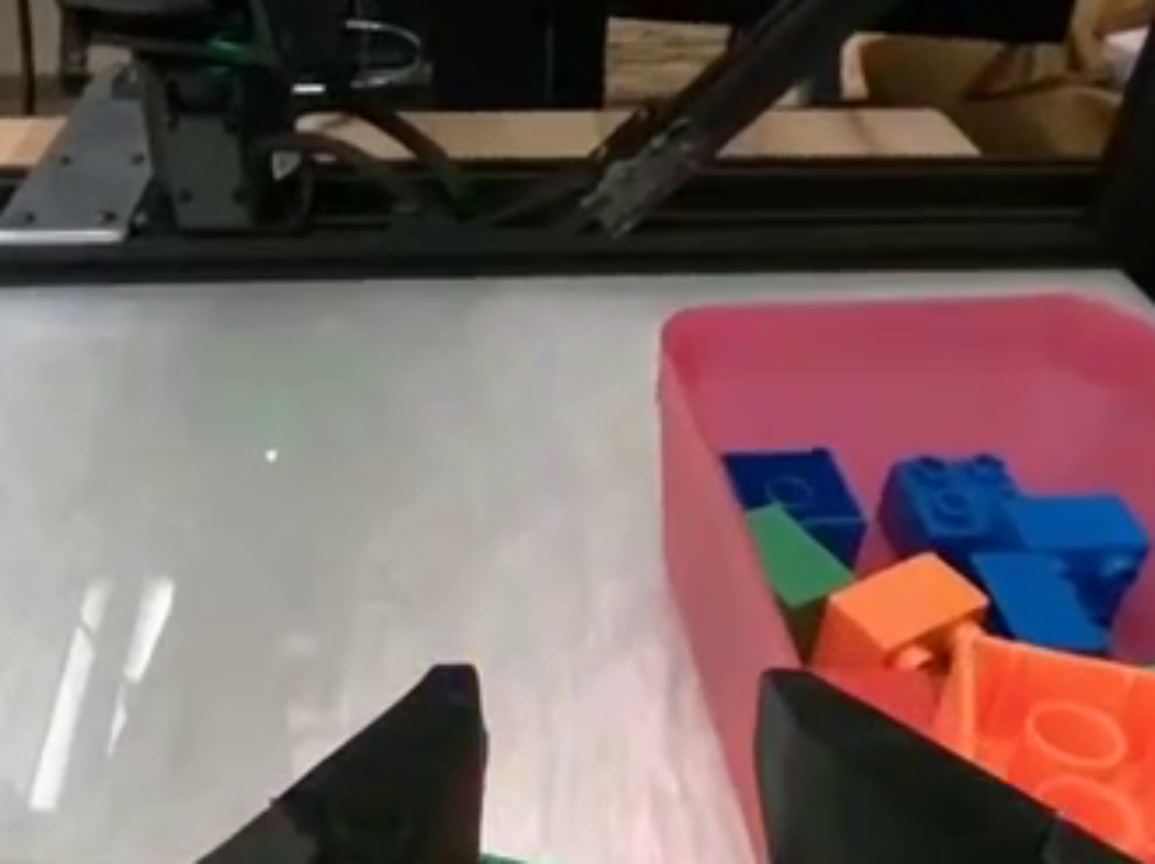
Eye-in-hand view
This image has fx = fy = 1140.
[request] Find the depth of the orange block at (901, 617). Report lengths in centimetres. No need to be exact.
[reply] Its depth is about 25 cm.
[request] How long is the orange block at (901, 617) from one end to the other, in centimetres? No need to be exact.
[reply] 4 cm.
